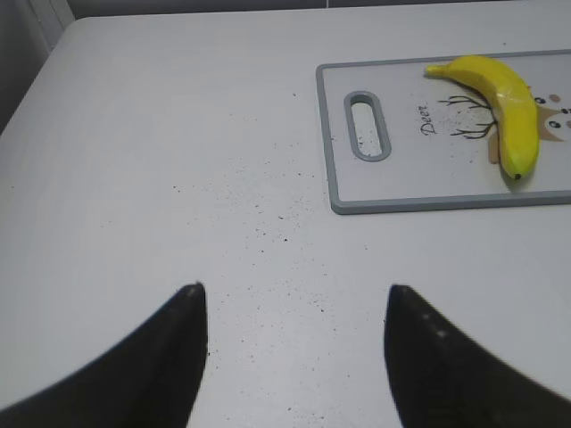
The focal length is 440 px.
[request] What's the camera depth reading for the surface at (171, 215) (cm)? Answer in JSON.
[reply] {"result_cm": 41.6}
[request] For this image, determine the depth of the surface at (173, 221). Report lengths in cm. Answer in JSON.
[reply] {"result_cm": 41.1}
[request] Which has more distance from the camera: the bare table @ (179, 134) or the surface at (393, 45)? Answer in JSON.
[reply] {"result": "surface at (393, 45)"}
